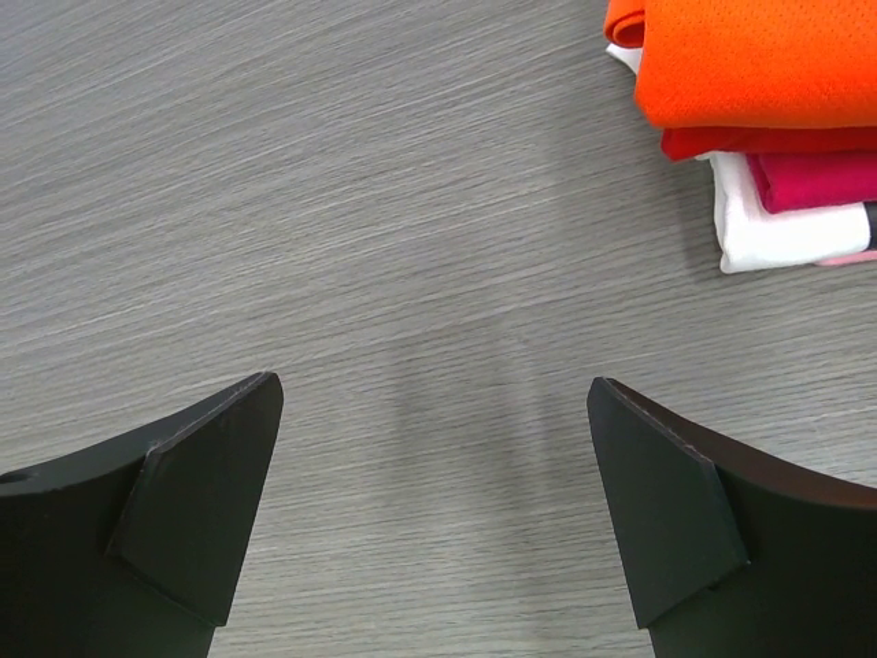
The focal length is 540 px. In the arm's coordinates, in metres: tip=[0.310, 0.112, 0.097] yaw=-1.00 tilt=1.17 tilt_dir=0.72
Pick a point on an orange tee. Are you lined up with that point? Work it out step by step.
Orange tee: pixel (766, 54)
Spot straight below the gripper: (494, 421)
Error right in the image ~ 0.089 m
Error up in the image ~ 0.074 m
Image right, in the arm's axes = (cos(yaw), sin(yaw)) = (cos(-1.00), sin(-1.00)) = (0.540, -0.841)
Image up, in the arm's axes = (-sin(yaw), cos(yaw)) = (0.841, 0.540)
Move = error right * image right + error up * image up = 0.089 * (0.540, -0.841) + 0.074 * (0.841, 0.540) = (0.110, -0.035) m
Goal = tip + move = (0.310, 0.112) + (0.110, -0.035) = (0.420, 0.077) m
Distance to move = sqrt(0.110**2 + (-0.035)**2) = 0.115 m
Lined up (within 0.02 m)? 0.115 >= 0.02, so no
